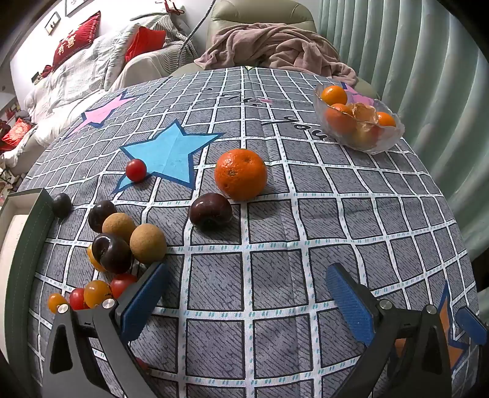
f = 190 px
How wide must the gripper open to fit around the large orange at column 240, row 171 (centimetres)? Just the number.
3.7
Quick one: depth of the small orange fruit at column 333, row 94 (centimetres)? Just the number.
18.8
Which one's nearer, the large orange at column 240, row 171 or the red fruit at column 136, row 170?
large orange
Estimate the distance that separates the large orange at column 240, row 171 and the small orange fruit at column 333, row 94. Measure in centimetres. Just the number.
17.7
